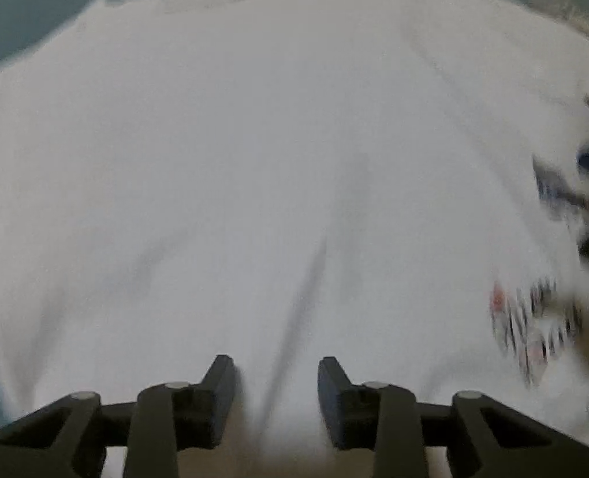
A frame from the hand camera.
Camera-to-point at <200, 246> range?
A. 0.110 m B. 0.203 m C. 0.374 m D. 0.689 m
B.
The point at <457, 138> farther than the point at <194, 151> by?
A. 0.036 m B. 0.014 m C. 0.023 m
A.
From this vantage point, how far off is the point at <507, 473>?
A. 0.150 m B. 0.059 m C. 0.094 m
B.
